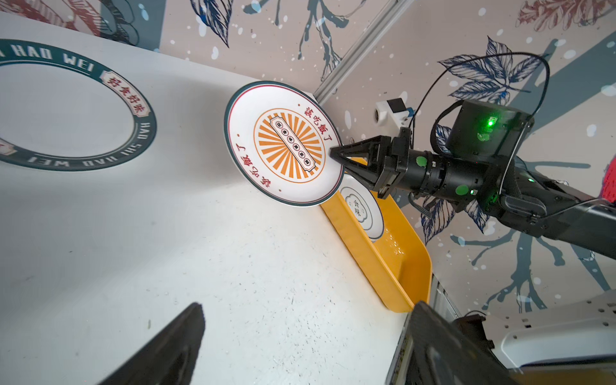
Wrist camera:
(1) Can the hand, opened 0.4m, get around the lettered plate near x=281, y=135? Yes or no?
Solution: Yes
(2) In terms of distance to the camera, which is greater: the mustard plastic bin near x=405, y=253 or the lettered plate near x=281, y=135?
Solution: That would be the mustard plastic bin.
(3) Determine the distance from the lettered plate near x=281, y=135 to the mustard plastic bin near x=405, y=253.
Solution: My estimate is 0.538m.
